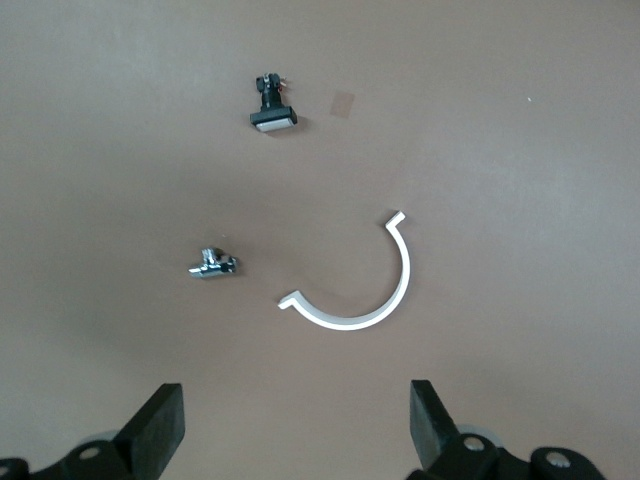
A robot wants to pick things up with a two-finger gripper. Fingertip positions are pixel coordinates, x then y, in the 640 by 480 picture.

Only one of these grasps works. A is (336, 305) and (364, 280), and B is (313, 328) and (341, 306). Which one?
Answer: B

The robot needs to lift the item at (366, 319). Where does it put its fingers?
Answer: [[372, 301], [387, 320]]

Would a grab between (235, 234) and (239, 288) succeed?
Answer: No

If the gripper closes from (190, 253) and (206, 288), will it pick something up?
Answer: Yes

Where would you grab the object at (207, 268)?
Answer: [[209, 239], [217, 280]]

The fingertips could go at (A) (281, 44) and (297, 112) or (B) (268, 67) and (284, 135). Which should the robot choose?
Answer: B

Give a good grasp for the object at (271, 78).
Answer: [[251, 110], [300, 107]]

